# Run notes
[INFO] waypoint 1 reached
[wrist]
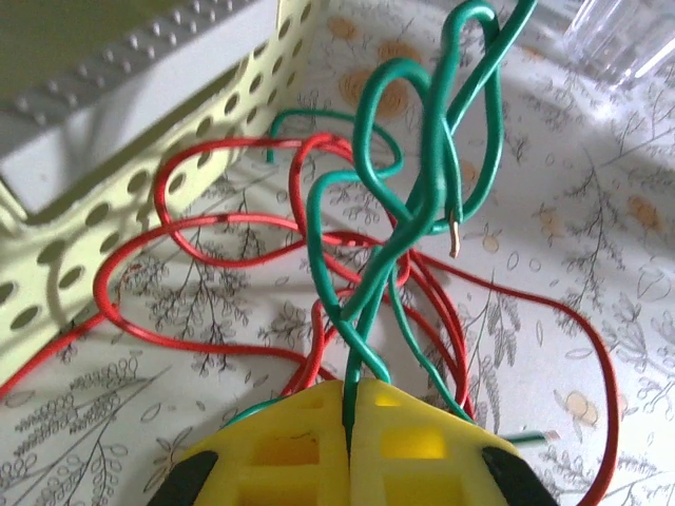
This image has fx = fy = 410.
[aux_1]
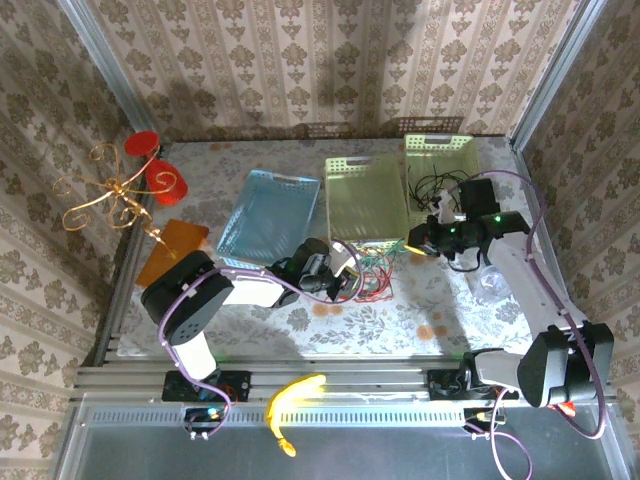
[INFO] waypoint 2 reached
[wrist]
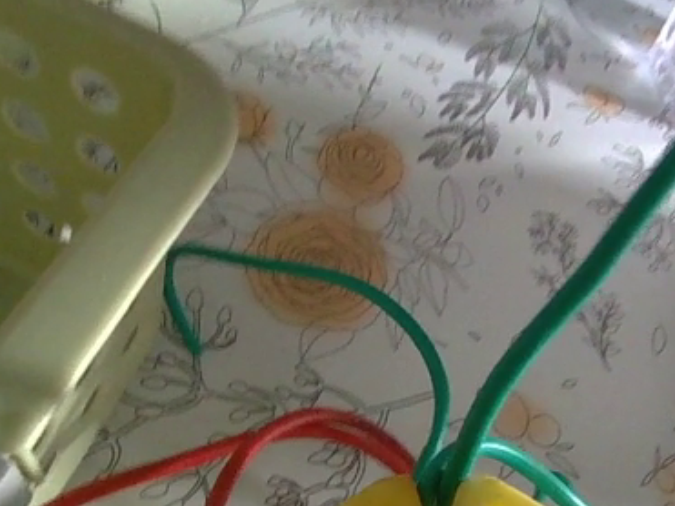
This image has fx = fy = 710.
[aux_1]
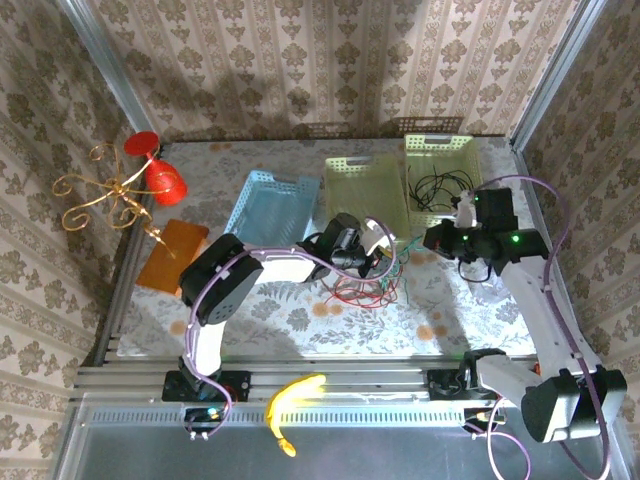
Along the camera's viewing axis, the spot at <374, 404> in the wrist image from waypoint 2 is 17.7 centimeters out.
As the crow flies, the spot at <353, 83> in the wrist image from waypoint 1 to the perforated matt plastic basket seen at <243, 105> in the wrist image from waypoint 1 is 9.1 centimeters.
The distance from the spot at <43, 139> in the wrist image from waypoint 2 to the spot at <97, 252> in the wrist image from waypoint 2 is 5.7 centimeters.
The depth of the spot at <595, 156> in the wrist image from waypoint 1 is 23.9 centimeters.
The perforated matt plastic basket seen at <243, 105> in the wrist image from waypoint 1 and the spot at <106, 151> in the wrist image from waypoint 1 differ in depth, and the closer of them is the spot at <106, 151> in the wrist image from waypoint 1.
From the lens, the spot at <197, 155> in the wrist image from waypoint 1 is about 14.1 centimeters away.
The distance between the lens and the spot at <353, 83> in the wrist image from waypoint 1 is 22.1 centimeters.
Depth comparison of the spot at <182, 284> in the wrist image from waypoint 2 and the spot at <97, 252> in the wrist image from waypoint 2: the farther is the spot at <182, 284> in the wrist image from waypoint 2.
